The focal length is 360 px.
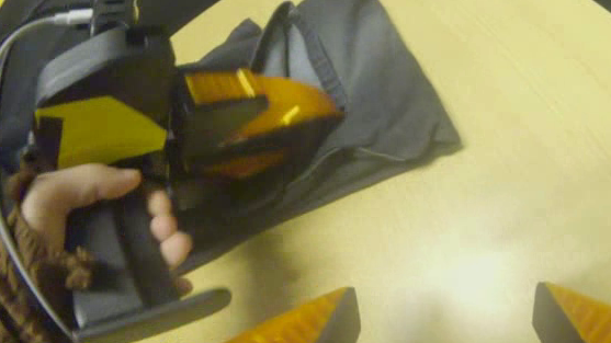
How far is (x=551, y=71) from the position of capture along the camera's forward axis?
0.184 m

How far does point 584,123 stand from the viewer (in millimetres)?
161

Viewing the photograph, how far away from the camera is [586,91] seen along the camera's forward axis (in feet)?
0.540

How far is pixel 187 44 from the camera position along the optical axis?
19.48 inches

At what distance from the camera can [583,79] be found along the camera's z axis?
16.8 centimetres

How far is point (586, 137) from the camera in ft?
0.524

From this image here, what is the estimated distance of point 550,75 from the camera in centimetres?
18.4

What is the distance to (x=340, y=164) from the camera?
240mm
